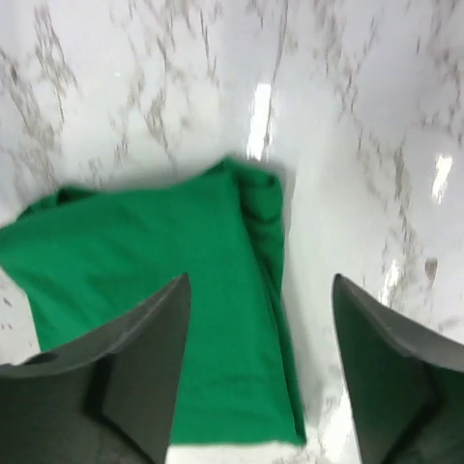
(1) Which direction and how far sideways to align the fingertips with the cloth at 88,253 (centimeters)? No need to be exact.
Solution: Left: 11 centimeters
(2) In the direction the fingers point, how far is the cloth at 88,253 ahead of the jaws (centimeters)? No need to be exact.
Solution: ~7 centimeters
